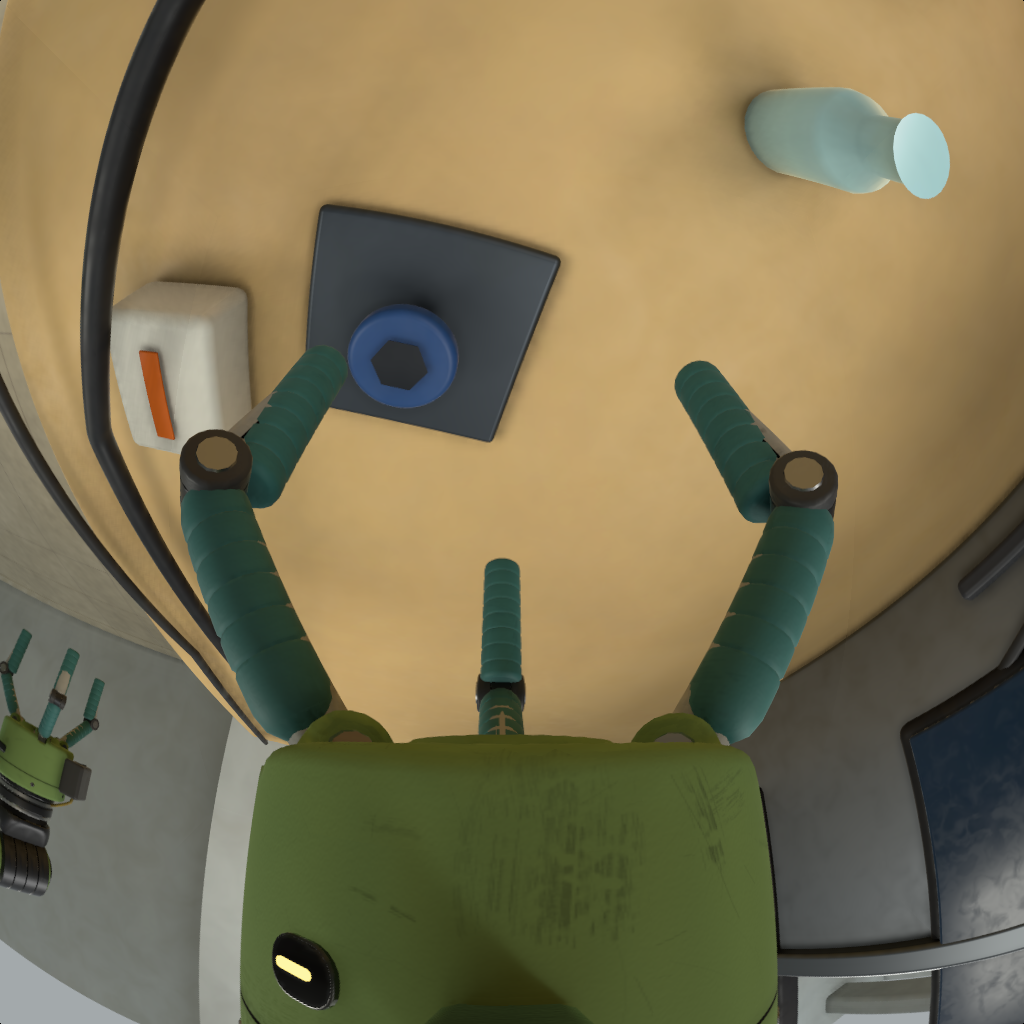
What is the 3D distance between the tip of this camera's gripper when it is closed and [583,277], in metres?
0.13

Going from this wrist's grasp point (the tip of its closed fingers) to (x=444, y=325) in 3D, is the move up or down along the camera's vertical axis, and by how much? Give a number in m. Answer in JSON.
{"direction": "up", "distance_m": 0.066}

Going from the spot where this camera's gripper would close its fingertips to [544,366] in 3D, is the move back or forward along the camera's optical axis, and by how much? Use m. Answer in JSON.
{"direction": "forward", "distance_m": 0.110}

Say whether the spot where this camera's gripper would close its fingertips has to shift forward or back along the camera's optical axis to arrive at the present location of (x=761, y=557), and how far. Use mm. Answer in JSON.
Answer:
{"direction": "back", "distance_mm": 63}

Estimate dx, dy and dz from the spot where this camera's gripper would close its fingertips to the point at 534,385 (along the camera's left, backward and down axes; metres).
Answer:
(-0.014, -0.120, -0.056)

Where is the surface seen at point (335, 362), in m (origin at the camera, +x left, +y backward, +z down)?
(0.044, -0.099, -0.037)

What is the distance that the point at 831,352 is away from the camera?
0.22 metres

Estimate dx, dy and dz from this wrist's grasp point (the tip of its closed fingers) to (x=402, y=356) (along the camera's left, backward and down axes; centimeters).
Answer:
(4.9, -5.7, -5.2)

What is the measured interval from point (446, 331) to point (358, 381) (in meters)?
0.05

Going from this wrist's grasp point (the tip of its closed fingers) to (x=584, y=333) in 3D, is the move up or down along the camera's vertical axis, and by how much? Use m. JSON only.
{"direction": "up", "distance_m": 0.079}

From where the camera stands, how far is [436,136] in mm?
145

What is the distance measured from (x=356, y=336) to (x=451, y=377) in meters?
0.05

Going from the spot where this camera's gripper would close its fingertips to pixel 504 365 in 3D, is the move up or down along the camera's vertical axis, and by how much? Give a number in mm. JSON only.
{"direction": "up", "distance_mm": 62}

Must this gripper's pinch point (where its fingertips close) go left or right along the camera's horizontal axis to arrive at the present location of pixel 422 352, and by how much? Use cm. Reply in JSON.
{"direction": "left", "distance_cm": 4.0}

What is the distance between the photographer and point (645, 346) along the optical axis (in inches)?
8.96

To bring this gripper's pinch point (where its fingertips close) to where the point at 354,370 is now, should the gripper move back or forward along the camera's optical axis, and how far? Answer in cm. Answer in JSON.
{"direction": "forward", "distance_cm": 6.4}

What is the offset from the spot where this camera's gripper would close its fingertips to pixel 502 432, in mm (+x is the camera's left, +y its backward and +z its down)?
(5, -145, -32)

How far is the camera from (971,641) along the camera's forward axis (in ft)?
1.07

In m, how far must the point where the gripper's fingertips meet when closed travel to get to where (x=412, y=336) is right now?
0.09

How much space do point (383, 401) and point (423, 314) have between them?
51mm
